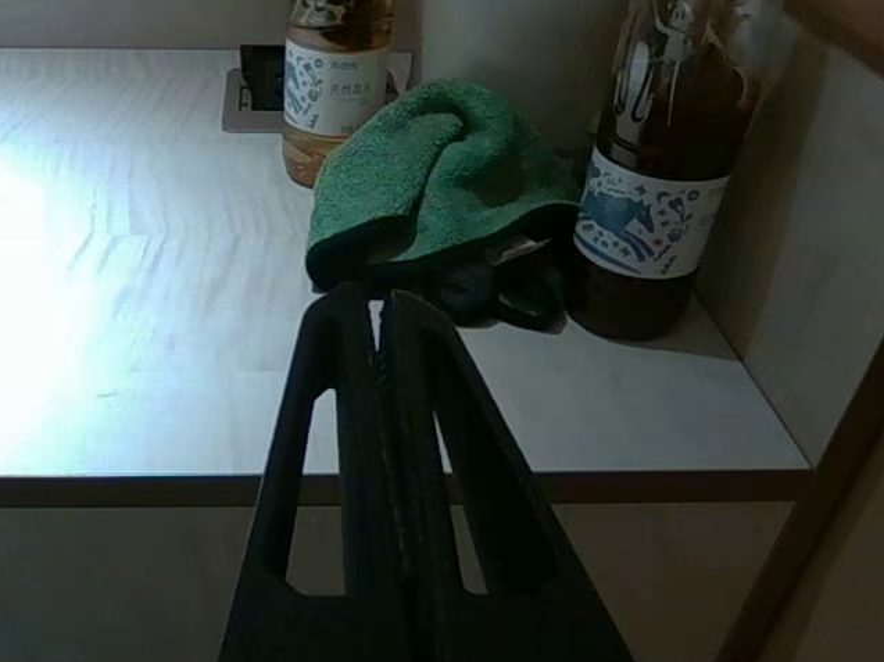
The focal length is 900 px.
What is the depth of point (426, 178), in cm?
48.1
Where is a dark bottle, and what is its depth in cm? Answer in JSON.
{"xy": [705, 6], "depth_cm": 36.4}
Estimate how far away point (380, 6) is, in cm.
52.2
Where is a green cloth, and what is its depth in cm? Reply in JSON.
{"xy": [447, 183], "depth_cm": 47.7}
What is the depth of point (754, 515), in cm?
40.9
